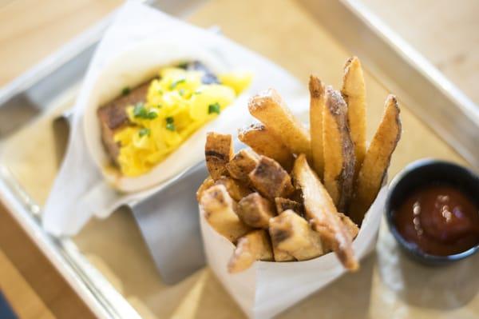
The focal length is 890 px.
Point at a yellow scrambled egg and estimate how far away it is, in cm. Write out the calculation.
Location: (172, 115)
Edge pixels: (117, 158), (247, 73)
Span in pixels = √((247 - 117)² + (158 - 73)²) = 155 px
Physical span ≈ 8.9 cm
Depth = focal length · physical span / span in pixels = 890 · 8.9 / 155 = 51.1 cm
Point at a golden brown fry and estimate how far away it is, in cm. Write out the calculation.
Location: (376, 161)
Edge pixels: (355, 221), (395, 97)
Span in pixels = √((395 - 355)² + (221 - 97)²) = 130 px
Physical span ≈ 6.2 cm
Depth = focal length · physical span / span in pixels = 890 · 6.2 / 130 = 42.4 cm
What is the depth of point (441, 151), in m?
0.52
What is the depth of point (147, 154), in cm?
51.2
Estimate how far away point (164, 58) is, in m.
0.55
